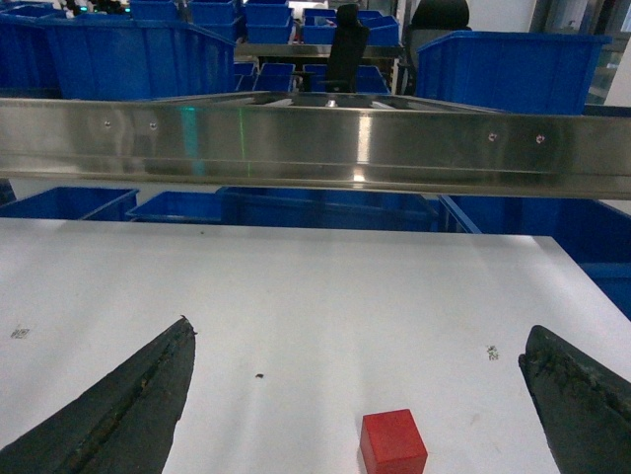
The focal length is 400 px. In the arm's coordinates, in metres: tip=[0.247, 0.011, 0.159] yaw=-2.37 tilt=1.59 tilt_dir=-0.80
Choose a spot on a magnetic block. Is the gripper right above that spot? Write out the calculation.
Magnetic block: pixel (392, 441)
Spot straight below the gripper: below the picture
Error right in the picture: about 0.038 m
Error up in the picture: about 0.085 m
Picture right, in the arm's axes = (cos(yaw), sin(yaw)) = (cos(-2.37), sin(-2.37)) = (-0.717, -0.697)
Picture up, in the arm's axes = (-sin(yaw), cos(yaw)) = (0.697, -0.717)
Move = error right * picture right + error up * picture up = 0.038 * (-0.717, -0.697) + 0.085 * (0.697, -0.717) = (0.032, -0.087) m
Target = tip + move = (0.247, 0.011) + (0.032, -0.087) = (0.279, -0.076) m
Distance to move = sqrt(0.032^2 + (-0.087)^2) = 0.093 m
Lined up (within 0.02 m)? 0.093 >= 0.02, so no
